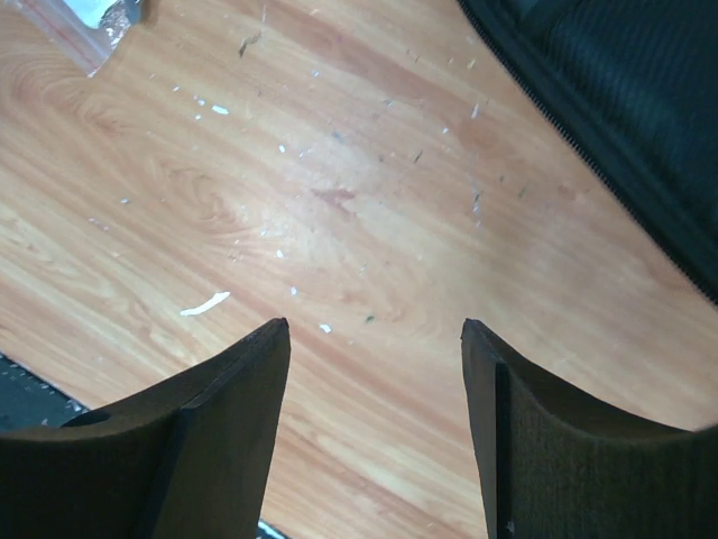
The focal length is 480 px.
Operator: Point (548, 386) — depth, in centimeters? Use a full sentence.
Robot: Looking through the camera, point (548, 386) is about 8.9 cm away.
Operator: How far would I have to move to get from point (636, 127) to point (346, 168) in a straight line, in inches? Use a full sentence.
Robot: The estimated distance from point (346, 168) to point (636, 127) is 5.2 in.
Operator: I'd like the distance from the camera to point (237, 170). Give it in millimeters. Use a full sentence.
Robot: The z-distance from the camera to point (237, 170) is 257 mm.
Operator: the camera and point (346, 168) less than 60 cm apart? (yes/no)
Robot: yes
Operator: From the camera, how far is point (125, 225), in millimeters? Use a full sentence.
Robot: Seen from the camera, point (125, 225) lies at a depth of 283 mm.
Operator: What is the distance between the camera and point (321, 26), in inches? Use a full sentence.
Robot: The distance from the camera to point (321, 26) is 9.0 in.
